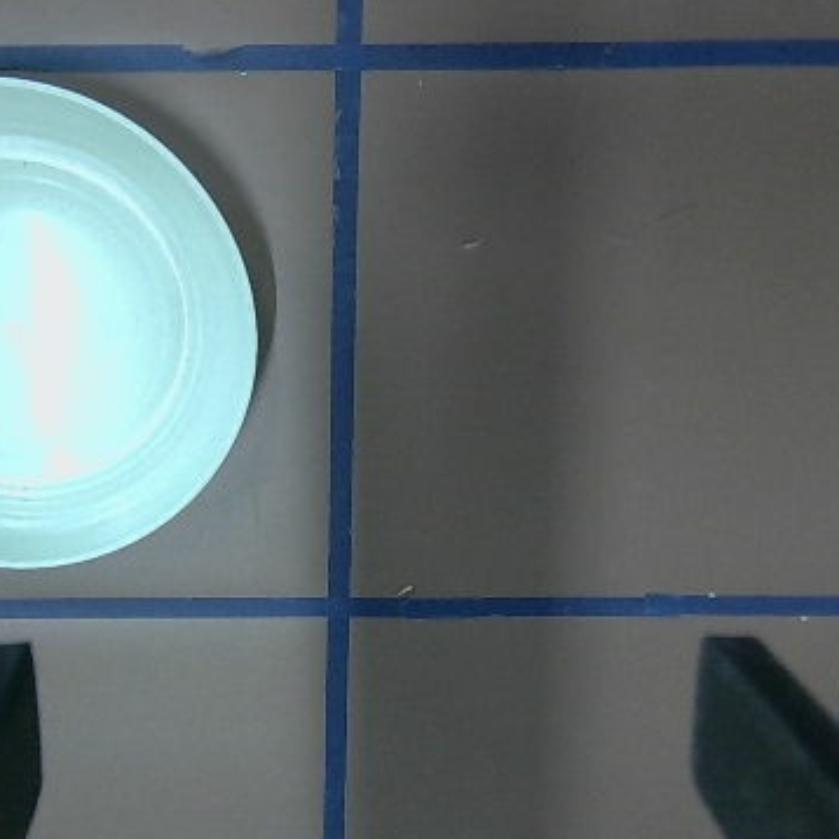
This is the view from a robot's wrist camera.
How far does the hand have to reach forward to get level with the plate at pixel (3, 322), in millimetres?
About 293mm

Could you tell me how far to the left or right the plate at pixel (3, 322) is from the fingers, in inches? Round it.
Left by 5in

